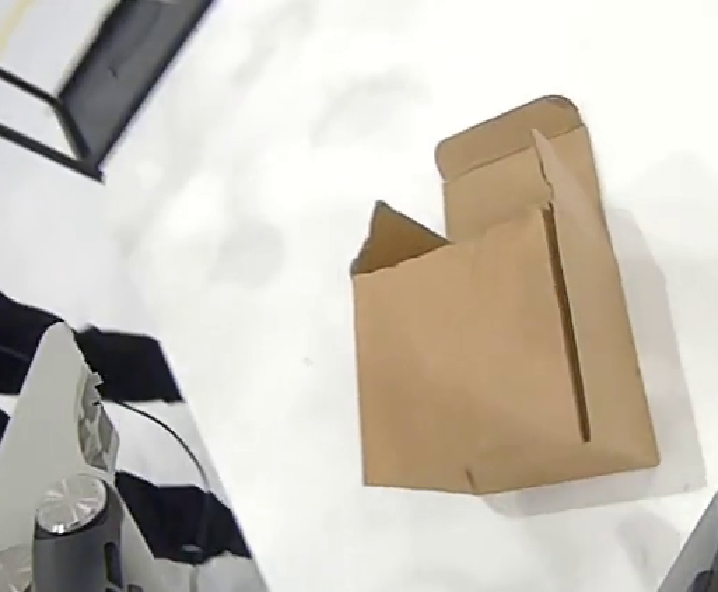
### From where this photo was taken, how far away is pixel (345, 532), in centimetres? Tell me briefly.
About 33.3cm from the camera.

### How far back from the lens is pixel (132, 24), in centimetres? Tell me briefly.
Pixel (132, 24) sits about 146.3cm away.

### Which of pixel (465, 437) and pixel (21, 248) is at the front, depth-wise? Tell me briefly.
Should be pixel (465, 437).

### What's the z-distance of pixel (483, 214) from the camera, in centimetres? Tell me briefly.
Roughly 33.0cm from the viewpoint.

### camera to pixel (651, 304) longer than camera to pixel (259, 498)? (Y/N)
N.

### Using depth, how far is pixel (132, 24) from pixel (345, 532), in centimetres? Tell me briefly.
My estimate is 140.2cm.

